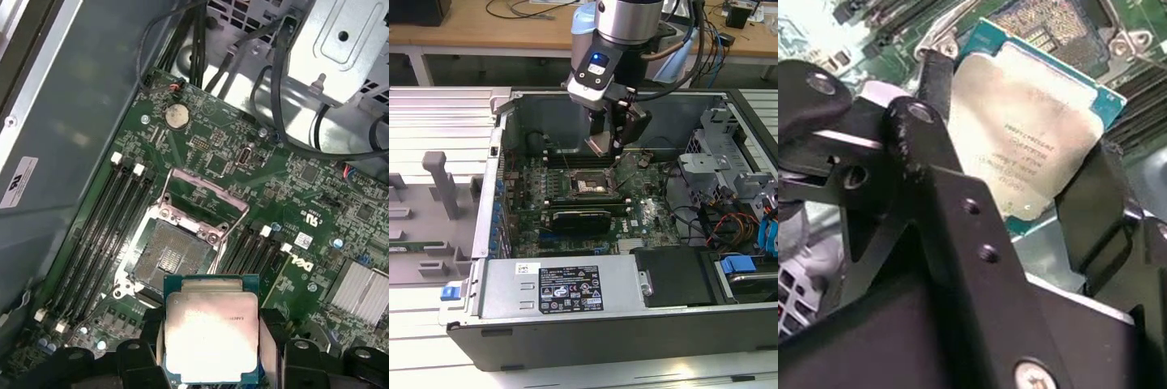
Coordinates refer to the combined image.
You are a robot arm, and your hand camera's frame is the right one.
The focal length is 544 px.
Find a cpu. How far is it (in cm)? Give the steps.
Pixel: (1026, 133)
Edge pixels: (954, 78), (1076, 171)
Apparent span = √((1076 − 954)² + (171 − 78)²) = 153 px
Physical span ≈ 4.2 cm
Depth = focal length × physical span / apparent span = 544 × 4.2 / 153 = 14.9 cm
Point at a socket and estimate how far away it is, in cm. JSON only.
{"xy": [1056, 11], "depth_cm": 26.2}
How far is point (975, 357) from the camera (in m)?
0.062
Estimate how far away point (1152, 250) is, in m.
0.111
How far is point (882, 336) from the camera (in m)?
0.066
